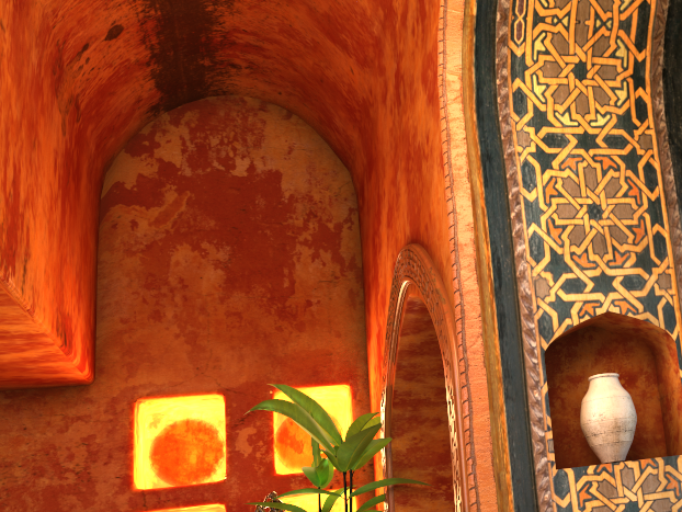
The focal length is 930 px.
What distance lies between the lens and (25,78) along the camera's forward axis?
6059mm

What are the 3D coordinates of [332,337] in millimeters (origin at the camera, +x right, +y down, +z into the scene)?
(-40, 696, 8385)

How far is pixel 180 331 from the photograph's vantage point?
833 cm

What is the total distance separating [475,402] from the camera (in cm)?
385

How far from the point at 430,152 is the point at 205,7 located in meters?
3.22

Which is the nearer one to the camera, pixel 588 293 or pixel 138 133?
pixel 588 293

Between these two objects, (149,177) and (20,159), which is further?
(149,177)

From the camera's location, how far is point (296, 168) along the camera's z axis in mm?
8841

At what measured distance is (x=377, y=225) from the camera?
7397mm

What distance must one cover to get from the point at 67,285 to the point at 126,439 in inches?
60.4

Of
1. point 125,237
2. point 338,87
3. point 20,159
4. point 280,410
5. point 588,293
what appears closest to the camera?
point 588,293

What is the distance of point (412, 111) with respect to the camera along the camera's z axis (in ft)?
18.4

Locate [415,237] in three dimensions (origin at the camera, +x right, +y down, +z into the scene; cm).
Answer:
(43, -11, 562)

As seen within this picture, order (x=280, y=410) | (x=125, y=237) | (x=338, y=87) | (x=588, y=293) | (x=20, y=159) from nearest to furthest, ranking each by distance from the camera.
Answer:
(x=588, y=293) < (x=20, y=159) < (x=280, y=410) < (x=338, y=87) < (x=125, y=237)

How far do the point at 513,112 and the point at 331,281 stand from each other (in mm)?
4438

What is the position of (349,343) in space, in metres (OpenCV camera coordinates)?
(0.10, 0.75, 8.37)

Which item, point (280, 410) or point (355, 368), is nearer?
point (280, 410)

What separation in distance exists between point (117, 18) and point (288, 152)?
81.4 inches

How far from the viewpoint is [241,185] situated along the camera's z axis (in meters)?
8.75

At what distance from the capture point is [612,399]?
152 inches

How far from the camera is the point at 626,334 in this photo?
4.24 m

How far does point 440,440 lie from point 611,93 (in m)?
3.38

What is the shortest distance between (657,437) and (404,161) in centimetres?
260
